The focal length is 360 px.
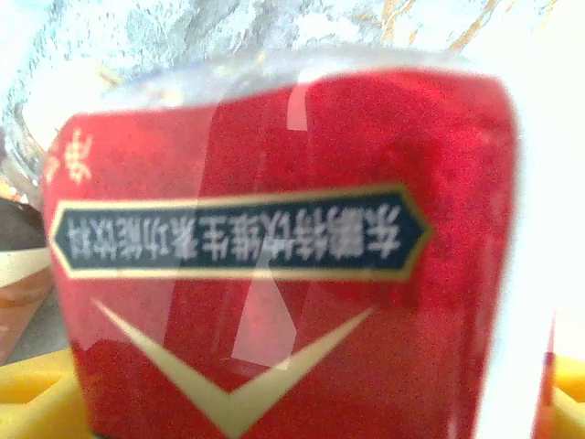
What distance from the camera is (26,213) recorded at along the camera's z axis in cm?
7.9

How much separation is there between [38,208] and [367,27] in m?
0.089

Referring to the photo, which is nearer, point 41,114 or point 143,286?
point 143,286

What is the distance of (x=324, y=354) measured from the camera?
0.170 feet

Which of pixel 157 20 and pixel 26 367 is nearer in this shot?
pixel 26 367

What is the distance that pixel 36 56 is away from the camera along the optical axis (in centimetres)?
11.3

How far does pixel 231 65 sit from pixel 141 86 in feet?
0.096

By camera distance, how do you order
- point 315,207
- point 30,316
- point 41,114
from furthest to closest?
point 30,316, point 41,114, point 315,207

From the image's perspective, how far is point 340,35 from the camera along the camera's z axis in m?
0.091

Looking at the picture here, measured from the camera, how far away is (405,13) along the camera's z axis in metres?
0.087

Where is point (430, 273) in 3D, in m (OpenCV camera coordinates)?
(0.019, 0.008, 0.051)

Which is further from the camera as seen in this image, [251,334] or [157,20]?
[157,20]

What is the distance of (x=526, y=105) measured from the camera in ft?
0.268

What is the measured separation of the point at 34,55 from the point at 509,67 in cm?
13.8

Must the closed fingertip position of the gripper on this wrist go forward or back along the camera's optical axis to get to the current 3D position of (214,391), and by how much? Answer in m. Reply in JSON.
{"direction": "back", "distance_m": 0.040}

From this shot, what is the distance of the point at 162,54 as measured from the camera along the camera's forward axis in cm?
10.3

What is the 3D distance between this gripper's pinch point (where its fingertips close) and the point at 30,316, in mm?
78

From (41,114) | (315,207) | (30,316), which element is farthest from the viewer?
(30,316)

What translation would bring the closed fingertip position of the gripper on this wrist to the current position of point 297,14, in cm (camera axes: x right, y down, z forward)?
(-0.1, -8.9, 0.0)

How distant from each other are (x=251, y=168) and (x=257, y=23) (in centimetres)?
6.1

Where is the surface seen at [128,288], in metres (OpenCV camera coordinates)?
(-0.026, 0.011, 0.056)

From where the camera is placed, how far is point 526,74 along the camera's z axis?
82mm

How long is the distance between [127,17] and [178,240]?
0.086 meters

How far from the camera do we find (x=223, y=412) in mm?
53

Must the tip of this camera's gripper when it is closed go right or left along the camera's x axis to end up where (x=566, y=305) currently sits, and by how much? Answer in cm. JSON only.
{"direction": "right", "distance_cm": 6.2}

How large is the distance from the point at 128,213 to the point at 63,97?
0.082 m

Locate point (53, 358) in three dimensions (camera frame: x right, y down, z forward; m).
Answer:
(-0.052, 0.030, 0.076)
